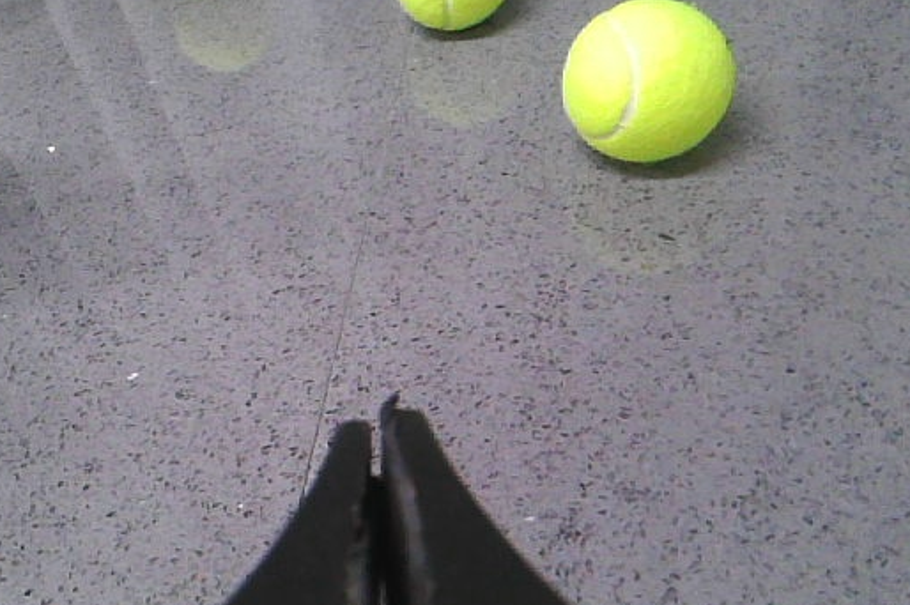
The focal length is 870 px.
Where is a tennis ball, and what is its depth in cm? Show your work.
Location: (648, 76)
Edge pixels: (589, 22), (703, 136)
Size in the image = √((703 − 589)² + (136 − 22)²) = 161 px
Actual size ≈ 6.4 cm
Depth = focal length × actual size / size in the image = 870 × 6.4 / 161 = 34.6 cm
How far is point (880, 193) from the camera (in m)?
0.334
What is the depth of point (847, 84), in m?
0.390
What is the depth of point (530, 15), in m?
0.493
